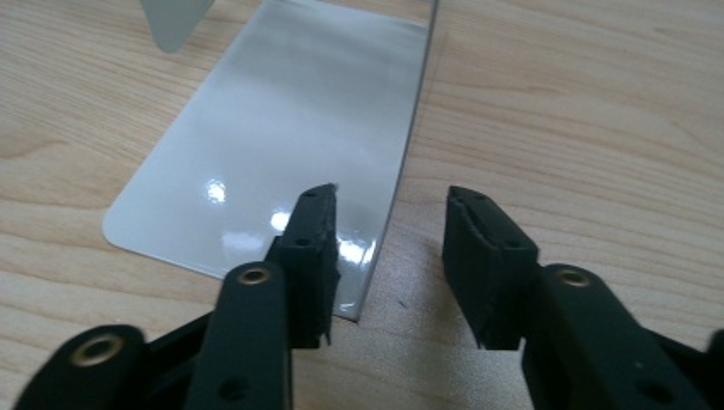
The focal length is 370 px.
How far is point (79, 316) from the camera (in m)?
0.10
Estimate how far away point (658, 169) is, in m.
0.13
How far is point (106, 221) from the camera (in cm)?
11.6
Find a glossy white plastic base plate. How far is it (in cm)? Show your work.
Position in the image: (292, 123)
Edges: (183, 111), (398, 175)
Span in the image = √((398 - 183)² + (175 - 111)²) = 224 px
Real span ≈ 8.4 cm
Depth = focal length × real span / span in the image = 370 × 8.4 / 224 = 13.9 cm
